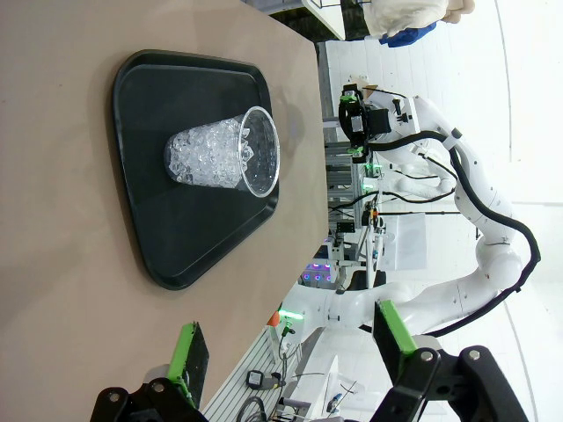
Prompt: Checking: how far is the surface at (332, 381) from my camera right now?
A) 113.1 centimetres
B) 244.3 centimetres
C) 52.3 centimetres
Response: A) 113.1 centimetres

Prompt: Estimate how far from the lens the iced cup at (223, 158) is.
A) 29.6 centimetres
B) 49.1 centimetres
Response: A) 29.6 centimetres

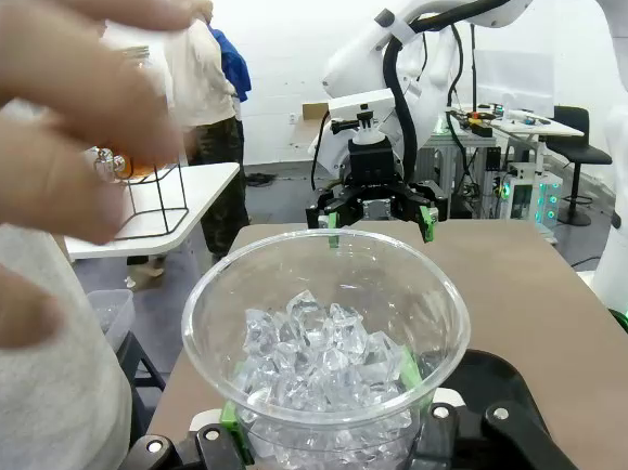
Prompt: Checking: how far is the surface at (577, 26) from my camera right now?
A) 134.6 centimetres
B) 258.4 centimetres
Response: B) 258.4 centimetres

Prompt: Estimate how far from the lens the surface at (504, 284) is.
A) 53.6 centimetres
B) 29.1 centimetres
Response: A) 53.6 centimetres

